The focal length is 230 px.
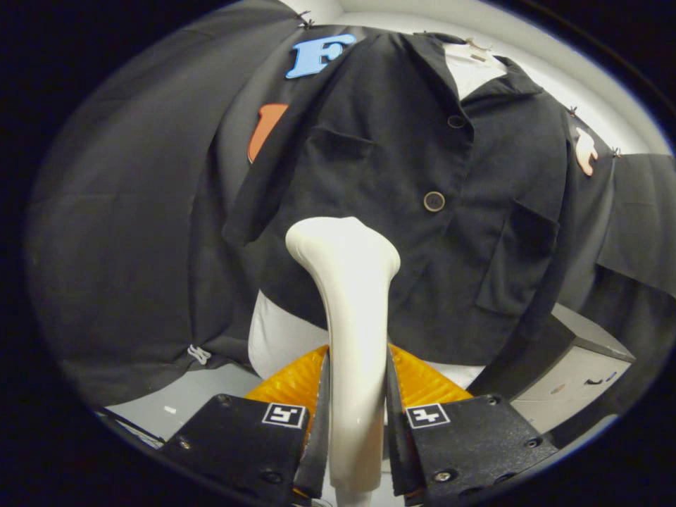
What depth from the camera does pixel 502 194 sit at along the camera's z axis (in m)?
0.206

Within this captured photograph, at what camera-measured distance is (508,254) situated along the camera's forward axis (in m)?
0.212

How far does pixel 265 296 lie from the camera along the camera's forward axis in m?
0.267

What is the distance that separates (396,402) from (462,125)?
0.987ft

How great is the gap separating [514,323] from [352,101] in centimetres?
39.3

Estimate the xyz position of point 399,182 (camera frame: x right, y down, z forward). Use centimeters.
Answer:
(6.5, -8.8, 22.7)

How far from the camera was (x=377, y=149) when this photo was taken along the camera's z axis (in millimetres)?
227

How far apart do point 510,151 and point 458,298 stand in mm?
231

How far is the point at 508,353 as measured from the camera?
0.260 metres

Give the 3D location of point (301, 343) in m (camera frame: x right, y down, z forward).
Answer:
(-0.046, 0.123, 0.252)

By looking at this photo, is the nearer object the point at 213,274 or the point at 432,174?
the point at 432,174

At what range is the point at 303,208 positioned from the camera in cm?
24.3

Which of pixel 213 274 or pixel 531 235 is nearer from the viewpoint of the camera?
pixel 531 235

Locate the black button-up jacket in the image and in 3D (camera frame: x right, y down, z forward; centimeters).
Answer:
(398, 182), at (6.4, -8.8, 22.7)

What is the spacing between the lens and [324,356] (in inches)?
4.79

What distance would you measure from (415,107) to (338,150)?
0.391 feet

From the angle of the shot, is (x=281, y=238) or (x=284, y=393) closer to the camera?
(x=284, y=393)

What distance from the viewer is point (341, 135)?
229mm
